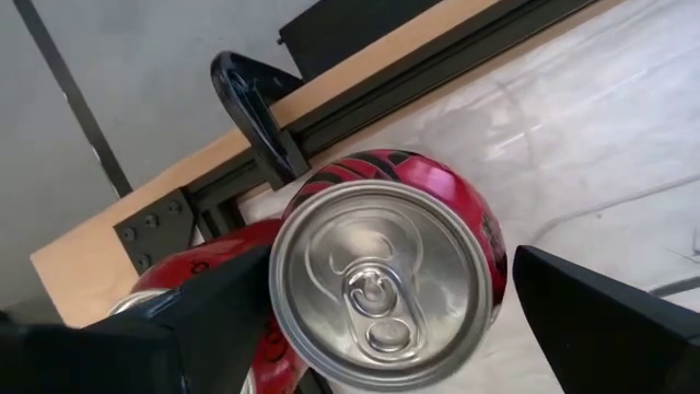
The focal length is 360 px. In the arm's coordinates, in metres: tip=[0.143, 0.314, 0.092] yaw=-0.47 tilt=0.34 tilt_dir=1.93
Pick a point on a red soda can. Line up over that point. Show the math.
Red soda can: pixel (394, 273)
Going straight down, the gripper lands at: (385, 262)
Offset right in the picture ~ 0.005 m
Offset up in the picture ~ 0.003 m
Picture right, in the arm's axes = (cos(yaw), sin(yaw)) = (cos(-0.47), sin(-0.47)) = (0.892, -0.453)
Picture up, in the arm's axes = (-sin(yaw), cos(yaw)) = (0.453, 0.892)
Move = offset right * picture right + offset up * picture up = 0.005 * (0.892, -0.453) + 0.003 * (0.453, 0.892) = (0.006, 0.000) m
Goal = tip + move = (0.143, 0.314) + (0.006, 0.000) = (0.149, 0.314) m
Distance to move = sqrt(0.006**2 + 0.000**2) = 0.006 m
Lined up to begin with (within 0.02 m)? 0.006 < 0.02, so yes
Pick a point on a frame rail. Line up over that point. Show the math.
Frame rail: pixel (361, 89)
Going straight down, the gripper lands at: (385, 262)
Offset right in the picture ~ -0.028 m
Offset up in the picture ~ 0.068 m
Picture right, in the arm's axes = (cos(yaw), sin(yaw)) = (cos(-0.47), sin(-0.47)) = (0.892, -0.453)
Picture up, in the arm's axes = (-sin(yaw), cos(yaw)) = (0.453, 0.892)
Move = offset right * picture right + offset up * picture up = -0.028 * (0.892, -0.453) + 0.068 * (0.453, 0.892) = (0.006, 0.073) m
Goal = tip + move = (0.143, 0.314) + (0.006, 0.073) = (0.149, 0.387) m
Distance to move = sqrt(0.006**2 + 0.073**2) = 0.073 m
Lined up to begin with (within 0.02 m)? 0.073 >= 0.02, so no
